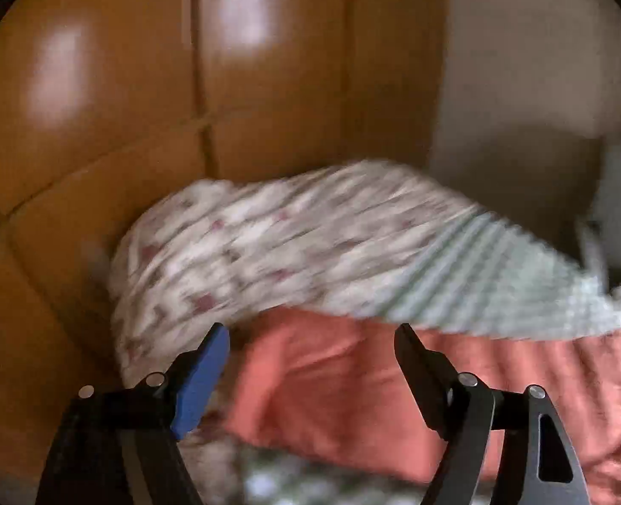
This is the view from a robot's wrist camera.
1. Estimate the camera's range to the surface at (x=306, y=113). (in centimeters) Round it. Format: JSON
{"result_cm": 54}
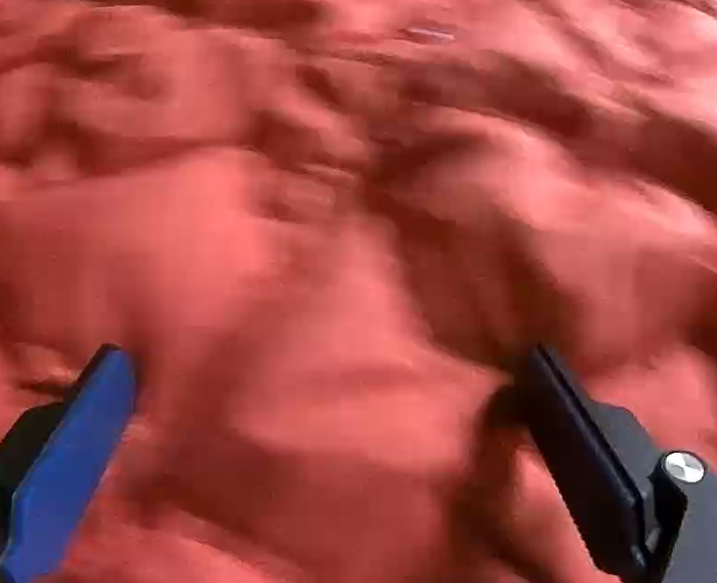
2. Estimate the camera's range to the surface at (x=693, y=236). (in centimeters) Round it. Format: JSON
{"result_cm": 13}
